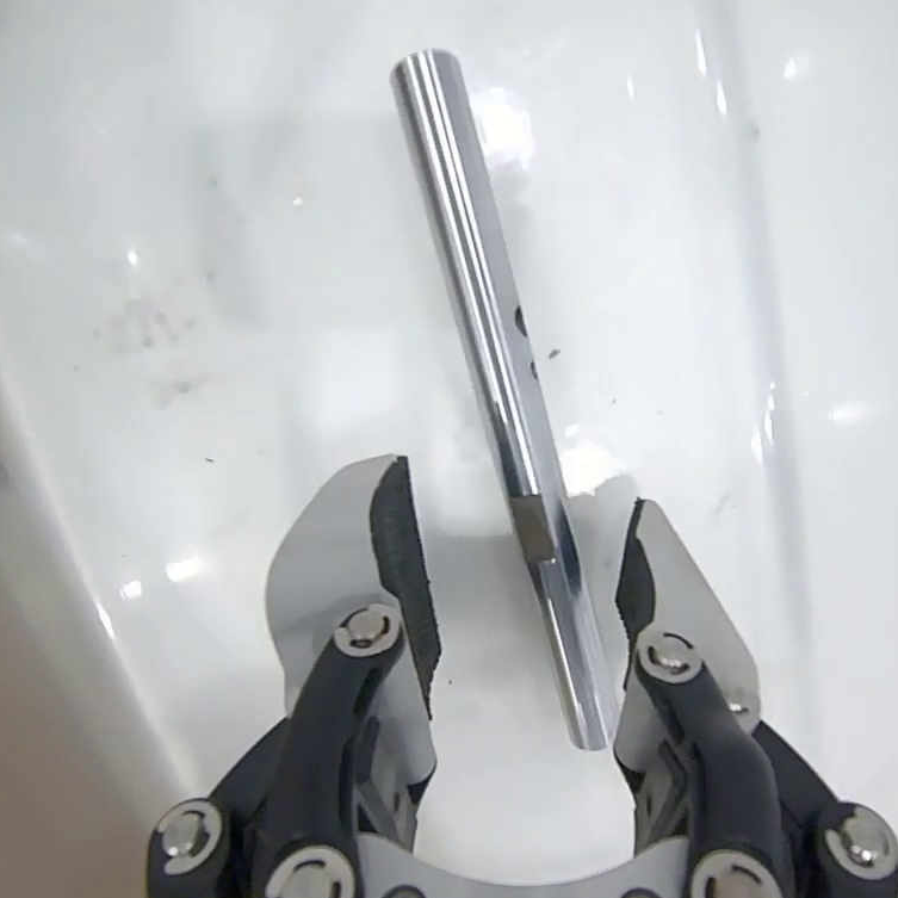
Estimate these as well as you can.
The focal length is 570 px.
Query: From this photo, how wide is the polished steel rod at [475, 270]?
Result: 13 millimetres
Query: How much length does the polished steel rod at [475, 270] have?
Result: 148 millimetres
Query: distance from camera to the polished steel rod at [475, 270]?
Result: 108 millimetres
